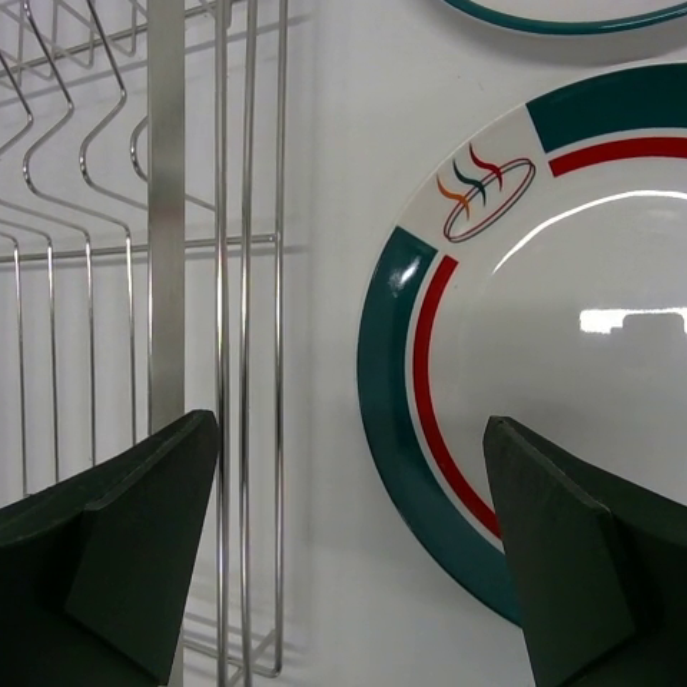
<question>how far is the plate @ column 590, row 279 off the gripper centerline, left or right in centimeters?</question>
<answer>right 9</answer>
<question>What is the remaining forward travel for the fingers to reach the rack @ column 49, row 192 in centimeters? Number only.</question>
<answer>22</answer>
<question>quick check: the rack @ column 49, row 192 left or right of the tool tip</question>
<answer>left</answer>
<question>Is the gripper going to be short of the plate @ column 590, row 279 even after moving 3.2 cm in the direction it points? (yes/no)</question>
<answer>yes</answer>
